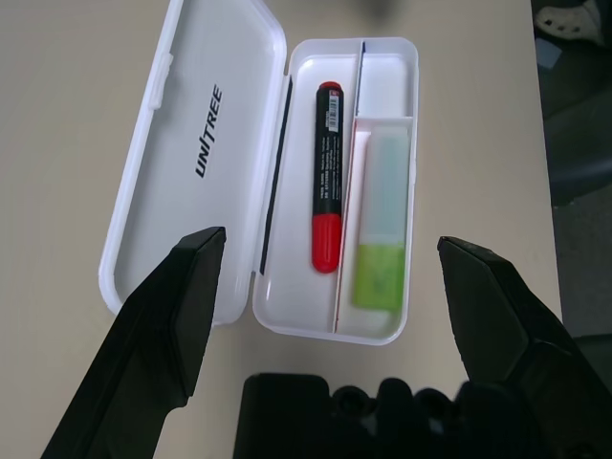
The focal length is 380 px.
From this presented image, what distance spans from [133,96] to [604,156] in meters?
0.423

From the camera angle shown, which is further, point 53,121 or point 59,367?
point 53,121

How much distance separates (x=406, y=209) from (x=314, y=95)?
4.13 inches

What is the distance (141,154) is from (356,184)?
4.98 inches

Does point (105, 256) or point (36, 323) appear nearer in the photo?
point (105, 256)

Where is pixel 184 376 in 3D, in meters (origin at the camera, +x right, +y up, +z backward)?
(-0.028, -0.033, -0.086)

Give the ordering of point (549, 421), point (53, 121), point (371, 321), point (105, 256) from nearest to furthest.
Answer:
point (549, 421)
point (105, 256)
point (371, 321)
point (53, 121)

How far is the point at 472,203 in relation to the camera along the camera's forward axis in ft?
0.724

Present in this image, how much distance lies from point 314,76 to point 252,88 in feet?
0.167

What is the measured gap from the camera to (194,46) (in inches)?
7.80

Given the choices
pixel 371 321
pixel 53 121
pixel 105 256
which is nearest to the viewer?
pixel 105 256

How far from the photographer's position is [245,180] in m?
0.231

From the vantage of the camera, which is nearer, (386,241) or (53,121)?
(386,241)

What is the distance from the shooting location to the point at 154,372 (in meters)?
0.080

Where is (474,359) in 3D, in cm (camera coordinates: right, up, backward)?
(4.2, -3.2, -9.3)

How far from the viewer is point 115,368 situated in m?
0.069

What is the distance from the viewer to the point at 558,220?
925 millimetres

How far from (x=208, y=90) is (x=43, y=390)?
208mm

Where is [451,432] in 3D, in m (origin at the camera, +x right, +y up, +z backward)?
(0.022, -0.030, -0.056)

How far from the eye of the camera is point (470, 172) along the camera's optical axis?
22.7 centimetres

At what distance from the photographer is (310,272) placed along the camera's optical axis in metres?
0.224

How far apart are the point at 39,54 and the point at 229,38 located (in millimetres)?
220

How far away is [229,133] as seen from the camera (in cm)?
22.0
